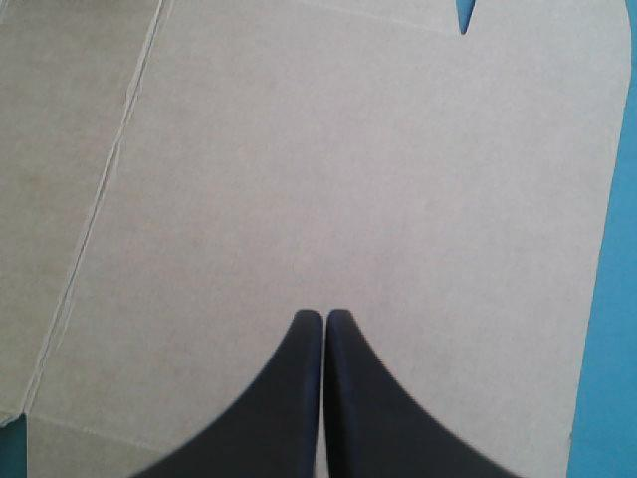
How much more remote from the camera is pixel (480, 109) than pixel (371, 372), in centimeters?
=> 20.5 centimeters
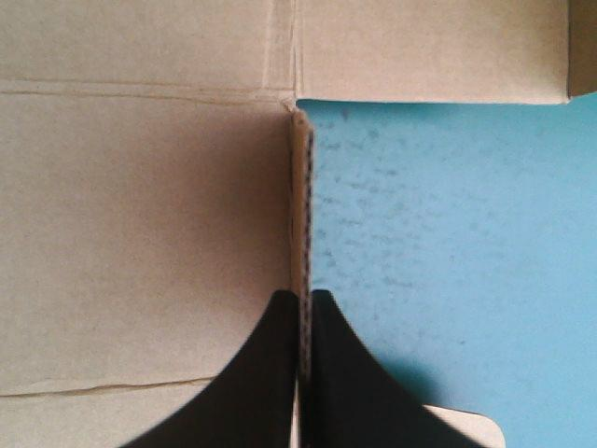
How much more remote from the camera is pixel (557, 367) than pixel (173, 64), in centimeters?
=> 7.7 centimeters
